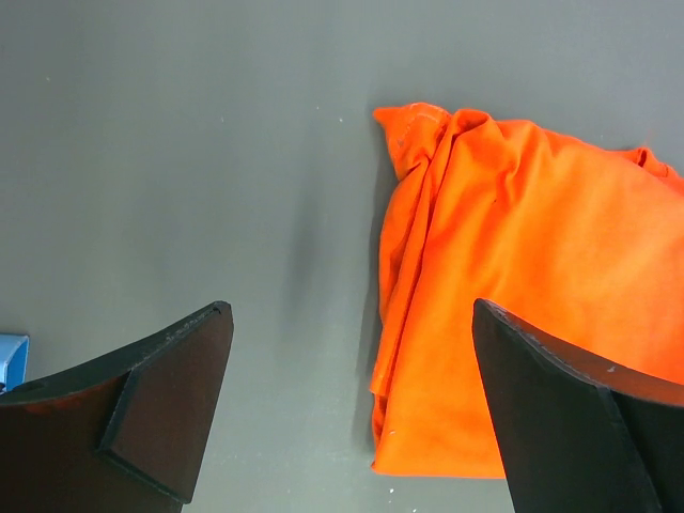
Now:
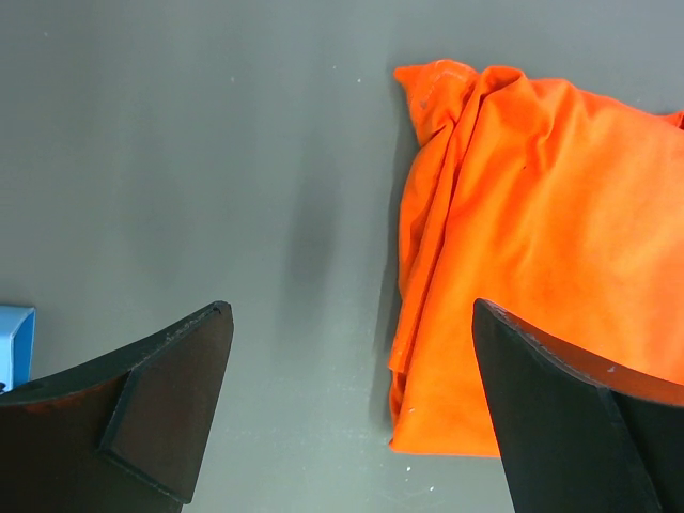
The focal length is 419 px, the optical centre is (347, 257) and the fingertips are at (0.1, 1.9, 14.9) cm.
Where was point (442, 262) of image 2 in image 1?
[420, 289]
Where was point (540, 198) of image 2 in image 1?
[510, 229]
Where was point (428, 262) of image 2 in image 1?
[406, 289]
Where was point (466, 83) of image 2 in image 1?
[439, 124]
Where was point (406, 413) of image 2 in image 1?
[387, 435]
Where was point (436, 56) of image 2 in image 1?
[412, 99]
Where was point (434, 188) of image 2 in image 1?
[411, 220]
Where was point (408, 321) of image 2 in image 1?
[389, 345]
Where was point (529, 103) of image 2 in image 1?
[497, 142]
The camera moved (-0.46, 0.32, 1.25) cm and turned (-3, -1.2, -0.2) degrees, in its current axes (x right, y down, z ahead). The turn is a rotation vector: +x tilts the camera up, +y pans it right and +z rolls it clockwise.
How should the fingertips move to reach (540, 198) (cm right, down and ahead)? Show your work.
Same point in image 1: (510, 229)
Lens distortion: small
With the camera's turn undone = (510, 229) rotated by (3, 1.2, 0.2) degrees = (521, 207)
Parallax in x = 521 − 540 = -19 px
Pixels from centre = 521 − 347 = 174 px
Depth = (focal length × move right − pixels from centre × move ahead) / parallax = (419 × (-0.46) − 174 × 1.25) / (-19) = (-192.74 − 217.5) / (-19) = -410.24 / (-19) = 21.6 cm
Right of the camera = (x − centre x) × depth / focal length = (540 − 347) × 21.6 / 419 = 9.9 cm
Down from the camera = (y − centre y) × depth / focal length = (198 − 257) × 21.6 / 419 = -3.0 cm
Offset = (right, down, depth) − fingertips = (9.9, -3.0, 21.6) − (0.1, 1.9, 14.9) = (9.8, -4.9, 6.7) cm
Between the fingers? no
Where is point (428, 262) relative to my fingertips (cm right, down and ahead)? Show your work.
Same point in image 1: (406, 289)
Lens distortion: small
With the camera's turn undone = (406, 289) rotated by (3, 1.2, 0.2) degrees = (415, 267)
Parallax in x = 415 − 428 = -13 px
Pixels from centre = 415 − 347 = 68 px
Depth = (focal length × move right − pixels from centre × move ahead) / parallax = (419 × (-0.46) − 68 × 1.25) / (-13) = (-192.74 − 85) / (-13) = -277.74 / (-13) = 21.4 cm
Right of the camera = (x − centre x) × depth / focal length = (428 − 347) × 21.4 / 419 = 4.1 cm
Down from the camera = (y − centre y) × depth / focal length = (262 − 257) × 21.4 / 419 = 0.3 cm
Offset = (right, down, depth) − fingertips = (4.1, 0.3, 21.4) − (0.1, 1.9, 14.9) = (4.0, -1.6, 6.5) cm
Between the fingers? no
